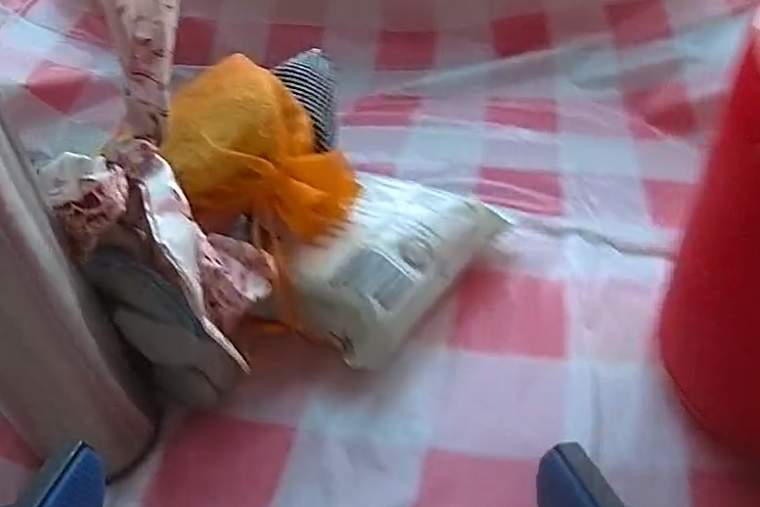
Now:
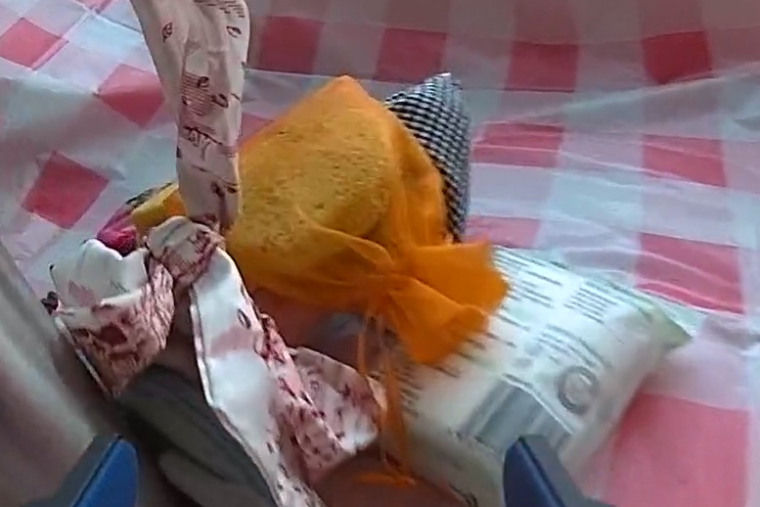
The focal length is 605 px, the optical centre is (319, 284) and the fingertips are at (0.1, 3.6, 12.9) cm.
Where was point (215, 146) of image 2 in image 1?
[154, 84]
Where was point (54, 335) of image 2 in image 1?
[48, 207]
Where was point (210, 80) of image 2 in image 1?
[153, 40]
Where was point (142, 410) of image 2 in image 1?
[101, 280]
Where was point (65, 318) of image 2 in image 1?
[53, 198]
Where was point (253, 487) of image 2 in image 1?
[182, 323]
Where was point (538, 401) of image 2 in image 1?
[386, 258]
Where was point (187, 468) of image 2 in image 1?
[134, 319]
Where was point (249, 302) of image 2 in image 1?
[179, 186]
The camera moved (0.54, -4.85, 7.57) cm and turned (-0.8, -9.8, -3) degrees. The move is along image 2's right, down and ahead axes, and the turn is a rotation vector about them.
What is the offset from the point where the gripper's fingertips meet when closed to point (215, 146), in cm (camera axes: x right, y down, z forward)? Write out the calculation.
In image 1: (154, 84)
Lens distortion: too large to triangulate
Estimated depth ≈ 15.8 cm
Right of the camera = (x − centre x) × depth / focal length = (215 − 319) × 15.8 / 605 = -2.7 cm
Down from the camera = (y − centre y) × depth / focal length = (146 − 284) × 15.8 / 605 = -3.6 cm
Offset = (right, down, depth) − fingertips = (-2.7, -3.6, 15.8) − (0.1, 3.6, 12.9) = (-2.8, -7.2, 2.9) cm
Is that point where the fingertips would close? no
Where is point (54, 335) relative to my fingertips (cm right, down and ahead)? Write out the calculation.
In image 1: (48, 207)
Lens distortion: too large to triangulate
Estimated depth ≈ 14.1 cm
Right of the camera ≈ -6.7 cm
Down from the camera ≈ 1.3 cm
Offset = (right, down, depth) − fingertips = (-6.7, 1.3, 14.1) − (0.1, 3.6, 12.9) = (-6.8, -2.3, 1.2) cm
Is that point where the fingertips would close? no
